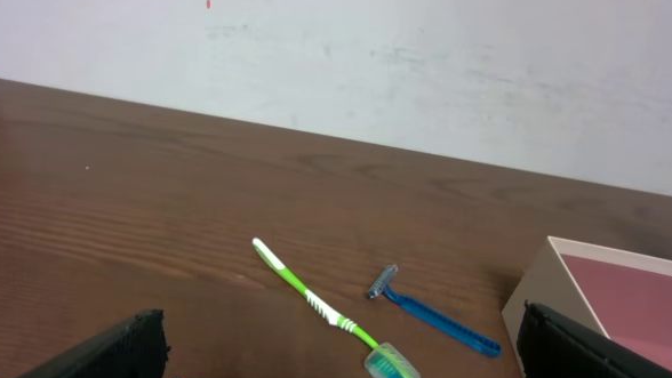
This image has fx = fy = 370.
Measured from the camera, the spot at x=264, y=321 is 11.5 in away.
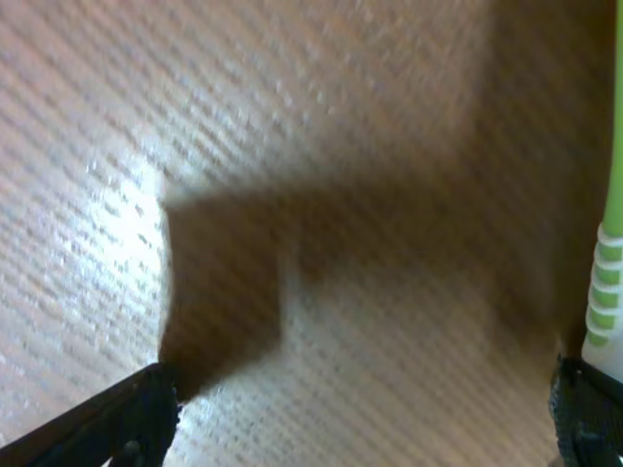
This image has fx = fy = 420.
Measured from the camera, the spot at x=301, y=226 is 3.4 in away.
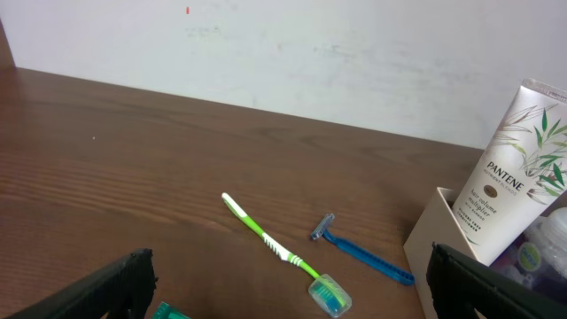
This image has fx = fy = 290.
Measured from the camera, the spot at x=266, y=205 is 14.6 in away.
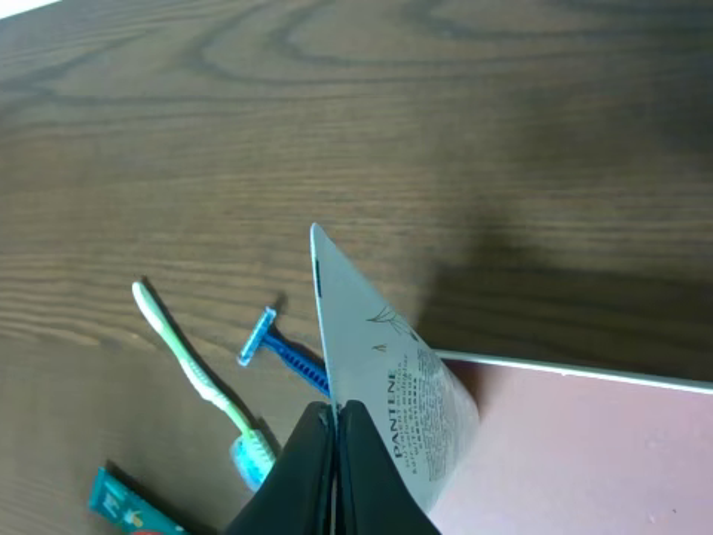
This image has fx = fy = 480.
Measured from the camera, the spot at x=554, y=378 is 11.0 in away.
